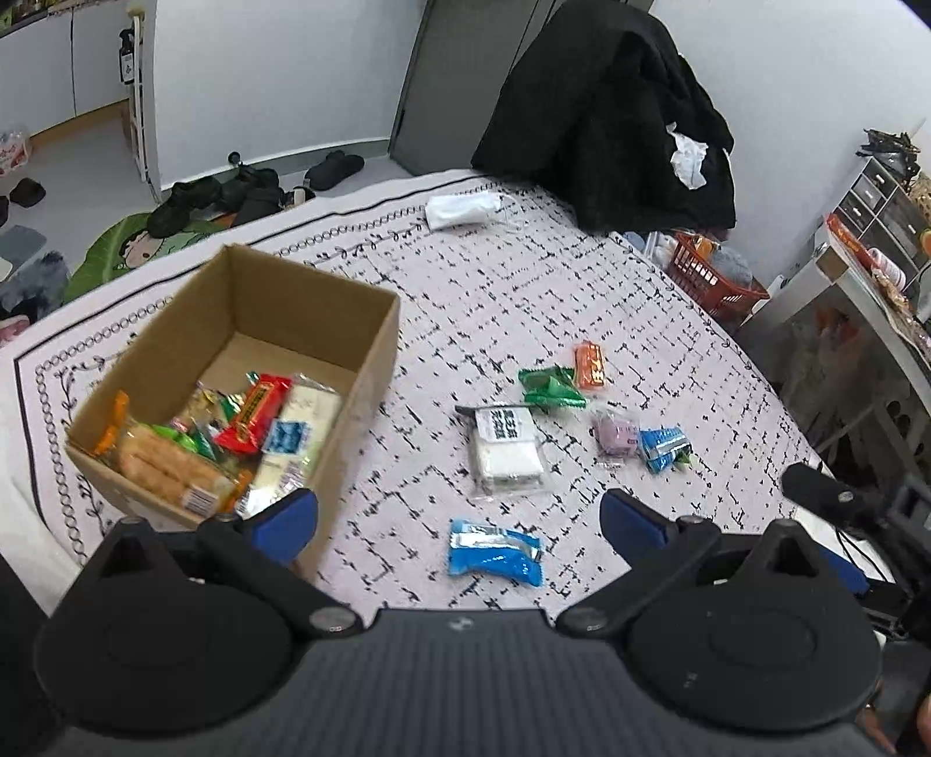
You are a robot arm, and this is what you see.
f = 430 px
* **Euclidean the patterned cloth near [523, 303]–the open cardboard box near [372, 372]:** 251 mm
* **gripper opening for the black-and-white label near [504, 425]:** 29 mm
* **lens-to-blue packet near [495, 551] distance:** 279 mm
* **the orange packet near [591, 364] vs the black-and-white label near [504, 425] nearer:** the black-and-white label
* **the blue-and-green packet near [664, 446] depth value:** 367 mm
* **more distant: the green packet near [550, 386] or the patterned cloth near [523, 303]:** the patterned cloth
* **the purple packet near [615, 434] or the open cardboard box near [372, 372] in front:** the open cardboard box
